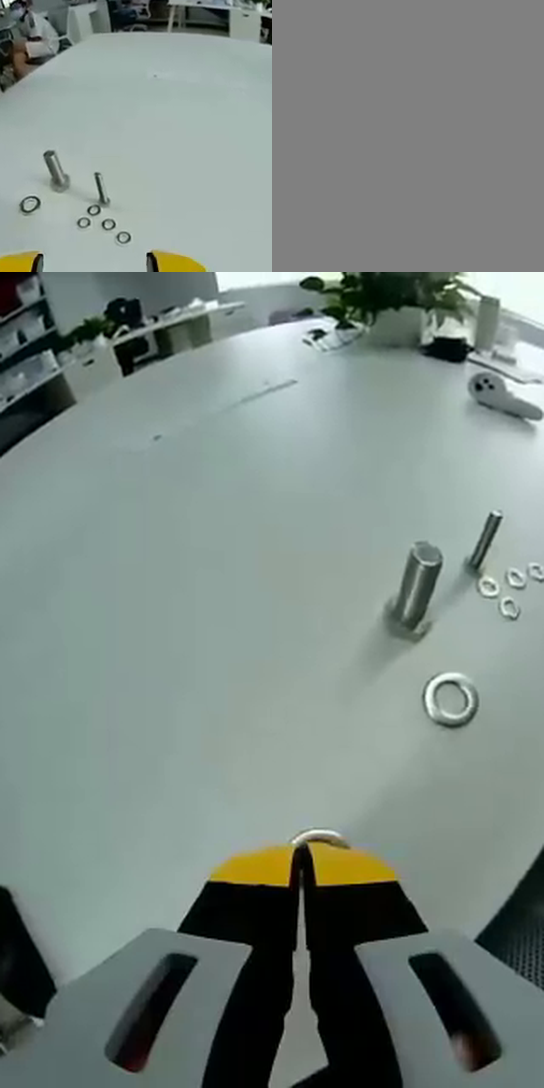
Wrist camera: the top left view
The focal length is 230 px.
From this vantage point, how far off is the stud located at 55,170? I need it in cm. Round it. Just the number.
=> 31
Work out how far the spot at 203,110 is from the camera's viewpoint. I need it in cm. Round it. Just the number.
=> 49
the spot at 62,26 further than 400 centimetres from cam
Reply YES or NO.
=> NO.
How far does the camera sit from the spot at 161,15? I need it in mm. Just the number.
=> 4286
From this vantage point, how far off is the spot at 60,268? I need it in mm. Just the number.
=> 232
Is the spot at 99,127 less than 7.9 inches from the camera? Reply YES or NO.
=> NO.
